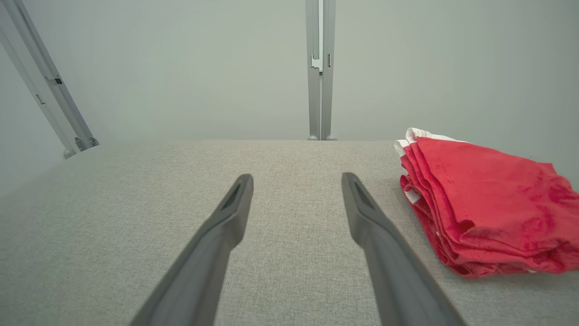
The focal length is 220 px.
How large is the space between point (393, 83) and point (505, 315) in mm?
618

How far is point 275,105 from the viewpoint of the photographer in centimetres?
76.1

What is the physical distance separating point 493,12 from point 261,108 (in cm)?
68.3

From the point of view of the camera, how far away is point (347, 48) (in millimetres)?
635

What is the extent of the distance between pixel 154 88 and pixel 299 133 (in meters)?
0.55

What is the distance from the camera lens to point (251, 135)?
834 mm

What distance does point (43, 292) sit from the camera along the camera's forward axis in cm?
23.4

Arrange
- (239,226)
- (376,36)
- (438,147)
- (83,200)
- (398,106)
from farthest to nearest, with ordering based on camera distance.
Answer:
(398,106) → (376,36) → (83,200) → (438,147) → (239,226)

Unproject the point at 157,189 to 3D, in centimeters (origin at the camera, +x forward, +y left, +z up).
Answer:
(36.2, 21.5, -4.3)

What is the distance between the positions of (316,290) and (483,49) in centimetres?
74.8

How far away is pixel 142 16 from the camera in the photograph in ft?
2.19

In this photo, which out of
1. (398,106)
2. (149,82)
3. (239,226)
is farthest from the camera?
(149,82)

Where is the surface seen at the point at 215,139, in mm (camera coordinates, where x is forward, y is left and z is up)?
(869, 286, 93)

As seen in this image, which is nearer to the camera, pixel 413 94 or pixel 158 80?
pixel 413 94

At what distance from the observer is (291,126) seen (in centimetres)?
79.1

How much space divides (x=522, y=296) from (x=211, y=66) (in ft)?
2.74

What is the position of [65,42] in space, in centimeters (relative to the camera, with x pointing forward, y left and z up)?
(74.6, 79.3, 42.9)

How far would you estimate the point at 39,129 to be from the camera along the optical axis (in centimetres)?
75.2

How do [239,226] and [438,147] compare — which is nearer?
[239,226]

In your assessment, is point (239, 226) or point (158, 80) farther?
point (158, 80)

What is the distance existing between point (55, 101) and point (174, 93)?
47.8cm

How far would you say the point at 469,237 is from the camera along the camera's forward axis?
0.629 feet

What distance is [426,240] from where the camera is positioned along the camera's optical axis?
0.822ft
